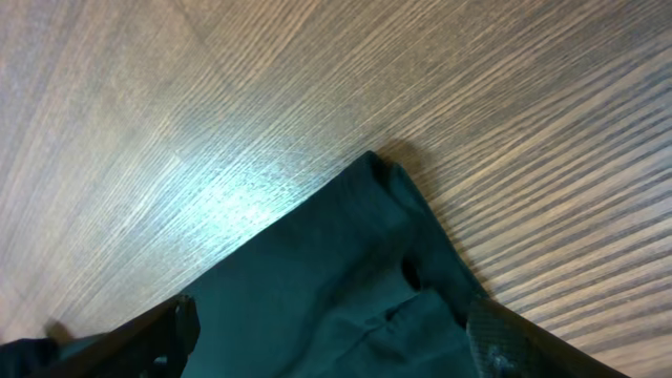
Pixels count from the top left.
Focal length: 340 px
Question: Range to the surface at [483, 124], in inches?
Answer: About 6.4 in.

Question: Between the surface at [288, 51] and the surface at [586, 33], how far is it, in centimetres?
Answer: About 14.4 cm.

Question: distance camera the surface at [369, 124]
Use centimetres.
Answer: About 18.7 cm.

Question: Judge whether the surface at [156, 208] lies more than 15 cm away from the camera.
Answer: Yes.

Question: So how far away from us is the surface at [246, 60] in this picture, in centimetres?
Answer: About 21.0 cm.

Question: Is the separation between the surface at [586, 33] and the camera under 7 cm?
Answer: No.

